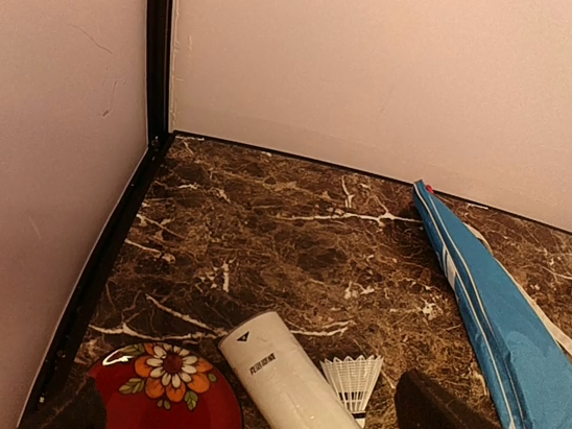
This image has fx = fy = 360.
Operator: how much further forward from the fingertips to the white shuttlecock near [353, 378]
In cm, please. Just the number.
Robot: 14.8
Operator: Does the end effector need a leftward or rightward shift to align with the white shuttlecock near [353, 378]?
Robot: right
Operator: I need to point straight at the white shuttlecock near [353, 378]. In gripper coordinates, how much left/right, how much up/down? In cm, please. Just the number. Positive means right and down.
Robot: [9.9, 17.8]
